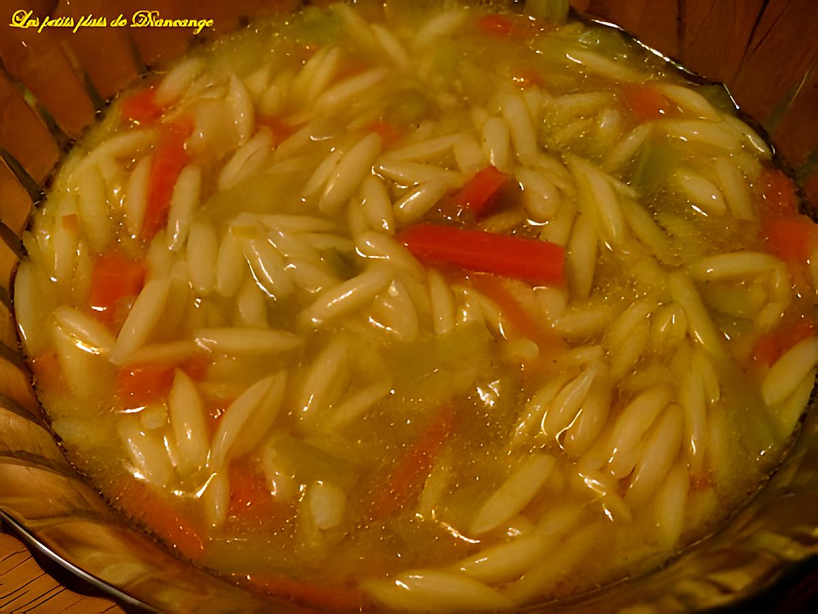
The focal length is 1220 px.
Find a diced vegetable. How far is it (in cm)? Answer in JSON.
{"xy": [487, 253], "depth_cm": 15.2}
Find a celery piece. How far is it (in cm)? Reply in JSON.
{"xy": [314, 462], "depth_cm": 13.9}
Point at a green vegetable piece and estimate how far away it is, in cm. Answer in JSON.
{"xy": [654, 166], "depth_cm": 16.4}
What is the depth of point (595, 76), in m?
0.178
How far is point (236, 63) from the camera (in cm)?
18.1
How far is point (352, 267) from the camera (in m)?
0.154
